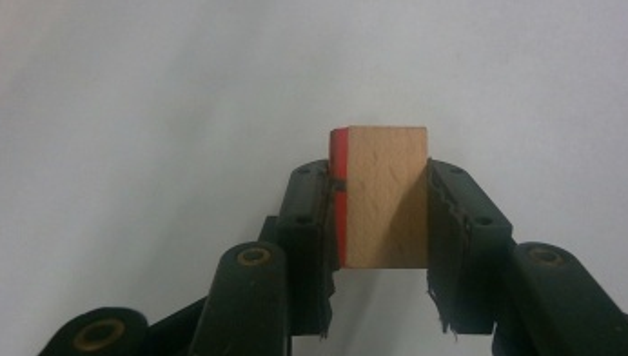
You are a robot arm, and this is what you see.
Question: Which of the two, the small wooden block near (391, 193) or the spot at pixel (0, 191), is further from the camera? Tell me briefly.
Answer: The spot at pixel (0, 191) is further away.

Question: Is it the case that the spot at pixel (9, 89) is closer to the camera than the spot at pixel (365, 255)?
Answer: no

Question: i need the depth for the spot at pixel (238, 35)
Tell me briefly.
Answer: 16.1 cm, roughly.

Question: distance from camera to the spot at pixel (489, 349)? Tell me briefly.
Answer: It's roughly 12.8 cm from the lens.

Question: Determine the distance from the small wooden block near (391, 193) to the spot at pixel (456, 175). Tell me briefly.
Answer: Estimated: 1.6 cm.

Question: Guess how far the spot at pixel (19, 336) is from the lens. Tell me briefly.
Answer: Estimated at 14.2 cm.

